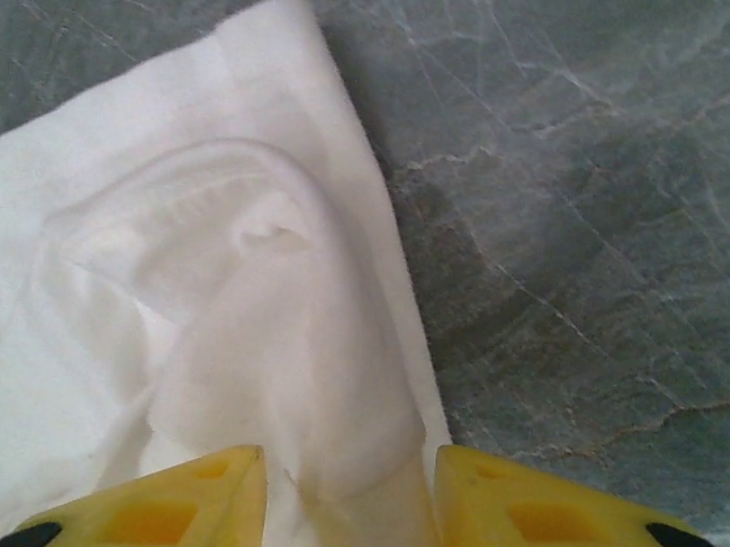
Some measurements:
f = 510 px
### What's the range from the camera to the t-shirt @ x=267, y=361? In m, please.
It's 0.115m away.

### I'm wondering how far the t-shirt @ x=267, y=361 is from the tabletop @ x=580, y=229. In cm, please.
Best guess: 7.3cm.

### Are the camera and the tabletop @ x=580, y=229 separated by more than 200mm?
no

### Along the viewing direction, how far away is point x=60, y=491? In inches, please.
I'd say 5.9in.

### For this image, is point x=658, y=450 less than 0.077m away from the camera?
no

